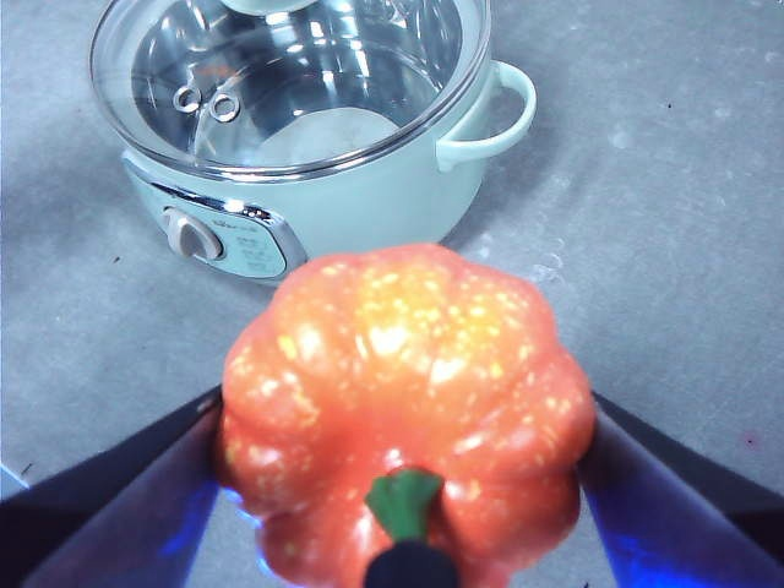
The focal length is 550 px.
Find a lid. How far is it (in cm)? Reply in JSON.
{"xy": [218, 91], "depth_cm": 43.7}
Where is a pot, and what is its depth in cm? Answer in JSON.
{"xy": [311, 131], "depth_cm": 46.6}
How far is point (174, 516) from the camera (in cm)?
10.6
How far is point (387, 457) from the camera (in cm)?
10.7
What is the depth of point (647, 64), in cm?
49.2
